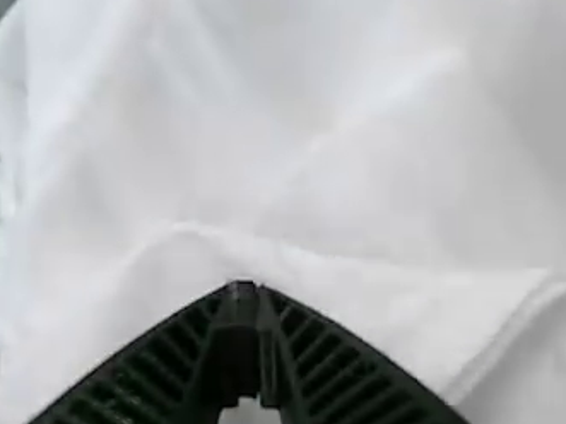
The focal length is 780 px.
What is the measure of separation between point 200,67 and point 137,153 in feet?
0.066

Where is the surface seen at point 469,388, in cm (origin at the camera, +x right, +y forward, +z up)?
(3.4, 14.2, -3.2)

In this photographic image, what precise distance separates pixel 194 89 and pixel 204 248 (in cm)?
3.0

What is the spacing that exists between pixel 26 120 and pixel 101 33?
21 millimetres

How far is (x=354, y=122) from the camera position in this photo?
0.149m

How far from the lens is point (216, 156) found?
144 mm

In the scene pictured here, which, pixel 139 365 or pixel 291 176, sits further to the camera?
pixel 291 176

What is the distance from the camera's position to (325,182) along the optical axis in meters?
0.145

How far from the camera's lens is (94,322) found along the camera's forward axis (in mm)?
137

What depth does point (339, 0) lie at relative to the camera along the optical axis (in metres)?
0.154

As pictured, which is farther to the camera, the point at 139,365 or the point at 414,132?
the point at 414,132

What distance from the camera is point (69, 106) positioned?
0.449 ft

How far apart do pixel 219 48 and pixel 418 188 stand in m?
0.046

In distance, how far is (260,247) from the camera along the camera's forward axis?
142 mm

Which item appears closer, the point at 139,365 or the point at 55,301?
the point at 139,365

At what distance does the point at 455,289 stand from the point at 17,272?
0.260 feet

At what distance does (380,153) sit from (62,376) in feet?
0.230

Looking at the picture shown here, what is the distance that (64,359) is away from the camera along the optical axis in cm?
13.6

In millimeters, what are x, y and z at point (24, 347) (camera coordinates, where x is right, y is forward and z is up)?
(-45, 137, -23)

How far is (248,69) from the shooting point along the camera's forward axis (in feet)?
0.483

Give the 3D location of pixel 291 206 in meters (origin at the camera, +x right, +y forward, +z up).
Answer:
(0.002, 0.145, 0.001)
